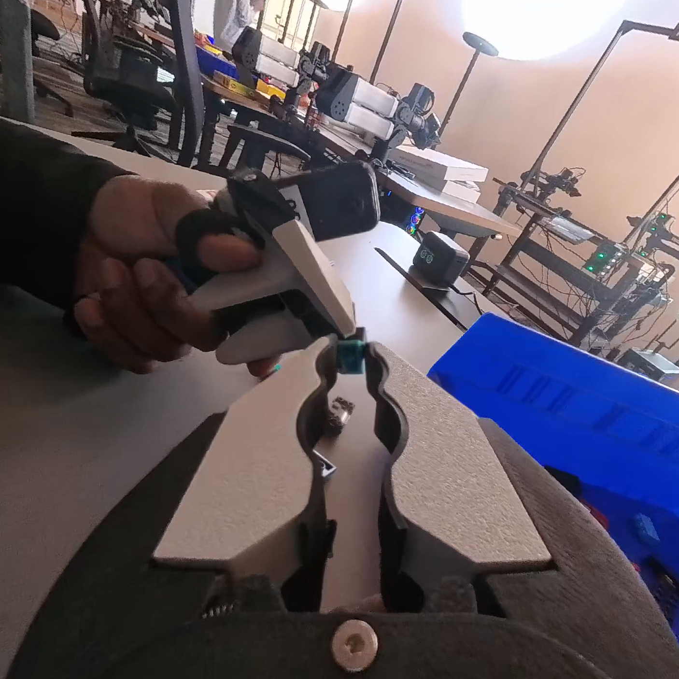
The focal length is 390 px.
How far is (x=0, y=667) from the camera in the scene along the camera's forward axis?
11.6cm

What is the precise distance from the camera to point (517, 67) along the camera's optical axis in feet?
12.822

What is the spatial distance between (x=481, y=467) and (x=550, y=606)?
0.028m

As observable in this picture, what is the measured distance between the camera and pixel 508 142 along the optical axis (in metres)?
3.982

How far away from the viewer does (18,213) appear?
23.0 cm

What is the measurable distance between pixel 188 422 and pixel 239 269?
0.098 metres

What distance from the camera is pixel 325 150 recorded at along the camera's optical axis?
1616 millimetres

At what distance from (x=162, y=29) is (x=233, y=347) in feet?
13.775

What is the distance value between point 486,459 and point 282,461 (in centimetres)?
4.4

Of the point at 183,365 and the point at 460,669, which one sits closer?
the point at 460,669

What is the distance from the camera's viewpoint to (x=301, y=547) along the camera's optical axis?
0.068 meters

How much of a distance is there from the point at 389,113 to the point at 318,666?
1.489 m

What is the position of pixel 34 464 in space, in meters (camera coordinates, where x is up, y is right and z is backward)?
(-0.057, -0.134, -0.172)

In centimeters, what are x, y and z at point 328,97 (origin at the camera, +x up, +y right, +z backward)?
(68.2, -2.6, -120.6)

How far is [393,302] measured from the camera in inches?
19.50

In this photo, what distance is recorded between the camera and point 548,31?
3700 millimetres

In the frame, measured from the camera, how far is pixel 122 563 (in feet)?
0.200

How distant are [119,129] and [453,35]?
3392mm

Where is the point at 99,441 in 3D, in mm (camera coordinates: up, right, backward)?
(-52, -118, -193)
